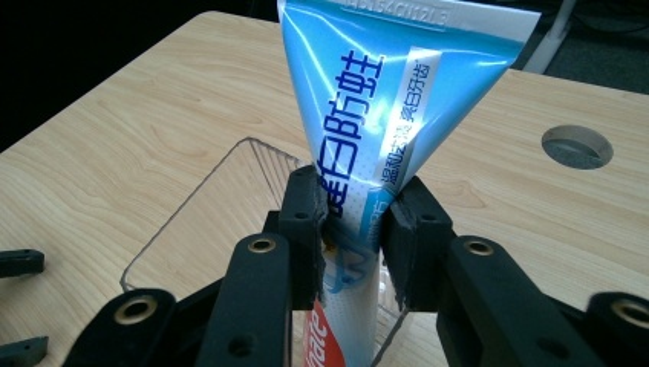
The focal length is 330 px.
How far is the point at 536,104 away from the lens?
0.30m

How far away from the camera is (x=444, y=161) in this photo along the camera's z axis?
0.930ft

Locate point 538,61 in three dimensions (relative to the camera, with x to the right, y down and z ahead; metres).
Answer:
(0.805, -0.457, 1.242)

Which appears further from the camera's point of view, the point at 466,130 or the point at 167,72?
the point at 167,72

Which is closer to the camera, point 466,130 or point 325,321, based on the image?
point 325,321

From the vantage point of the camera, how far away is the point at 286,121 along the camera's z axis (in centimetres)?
34.6

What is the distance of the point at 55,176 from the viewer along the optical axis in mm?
354

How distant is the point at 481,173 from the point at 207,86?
32.6 centimetres

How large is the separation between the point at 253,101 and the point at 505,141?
26.0cm

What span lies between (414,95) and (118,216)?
0.31 meters

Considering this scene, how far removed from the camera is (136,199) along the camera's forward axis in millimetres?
315

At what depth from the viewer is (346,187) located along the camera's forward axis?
0.290 ft

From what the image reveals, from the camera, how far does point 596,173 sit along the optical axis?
254mm

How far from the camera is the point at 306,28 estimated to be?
85 mm

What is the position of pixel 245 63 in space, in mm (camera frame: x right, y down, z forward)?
(-101, -155, 428)

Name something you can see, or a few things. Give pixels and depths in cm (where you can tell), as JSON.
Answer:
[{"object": "tabletop", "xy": [115, 153], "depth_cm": 36.0}, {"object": "clear plastic container", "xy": [192, 220]}, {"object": "blue-and-white toothpaste tube", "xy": [381, 115], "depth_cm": 8.3}]

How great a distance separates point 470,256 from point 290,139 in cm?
27.4

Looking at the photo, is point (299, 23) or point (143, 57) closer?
point (299, 23)
